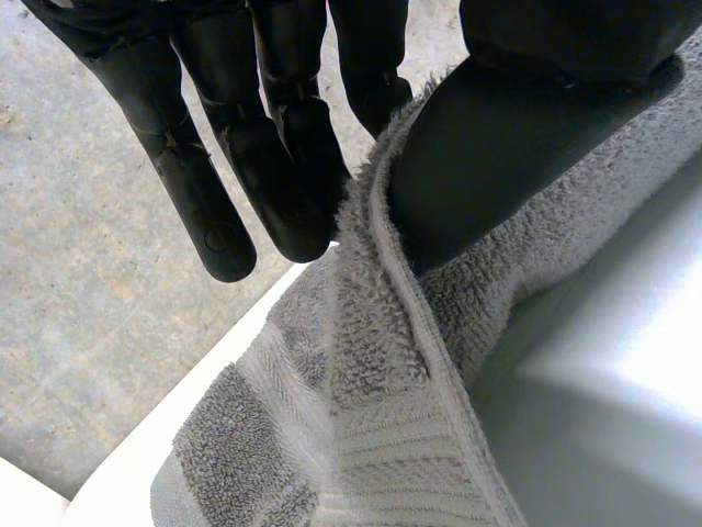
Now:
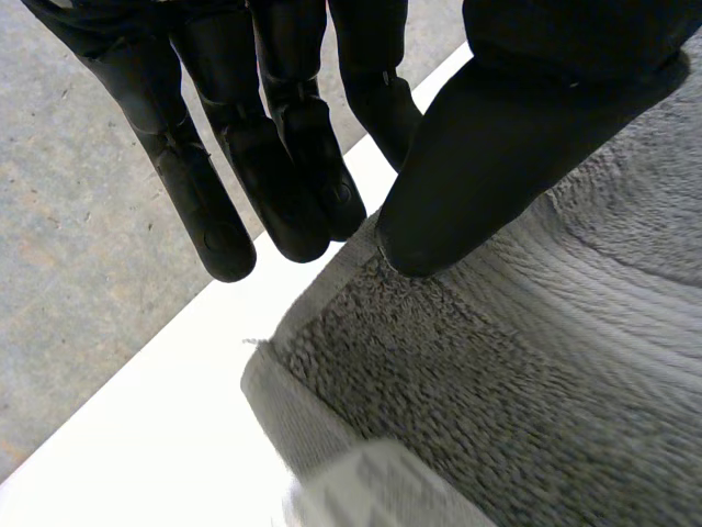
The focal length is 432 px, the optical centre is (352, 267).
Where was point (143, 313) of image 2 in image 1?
[200, 333]
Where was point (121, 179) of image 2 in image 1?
[181, 228]
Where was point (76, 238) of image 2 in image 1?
[149, 276]
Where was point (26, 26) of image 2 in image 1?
[114, 123]
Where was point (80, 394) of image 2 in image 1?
[155, 397]
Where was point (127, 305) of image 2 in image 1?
[188, 327]
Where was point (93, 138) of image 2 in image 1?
[160, 199]
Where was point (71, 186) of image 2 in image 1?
[146, 236]
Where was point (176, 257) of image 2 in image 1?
[224, 287]
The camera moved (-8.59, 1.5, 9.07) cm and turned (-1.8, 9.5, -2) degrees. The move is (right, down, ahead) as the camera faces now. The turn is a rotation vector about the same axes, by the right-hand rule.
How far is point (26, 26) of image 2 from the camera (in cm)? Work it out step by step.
Match in image 1: (114, 123)
Lens distortion: small
With the camera's turn undone = (114, 123) rotated by (1.8, -9.5, 2) degrees = (13, 79)
Parallax in y = 79 - 26 = 53 px
Pixels from centre = 79 - 267 = -188 px
Depth = (focal length * move down - pixels from centre * move ahead) / parallax = (432 * 1.5 - (-188) * 9.07) / 53 = (648 - (-1705.16)) / 53 = 2353.16 / 53 = 44.4 cm
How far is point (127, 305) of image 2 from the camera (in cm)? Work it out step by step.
Match in image 1: (188, 327)
Lens distortion: small
With the camera's turn undone = (188, 327) rotated by (1.8, -9.5, 2) degrees = (99, 310)
Parallax in x = 99 - 127 = -28 px
Pixels from centre = 99 - 352 = -253 px
Depth = (focal length * move right - pixels from centre * move ahead) / parallax = (432 * (-8.59) - (-253) * 9.07) / (-28) = (-3710.88 - (-2294.71)) / (-28) = -1416.17 / (-28) = 50.6 cm
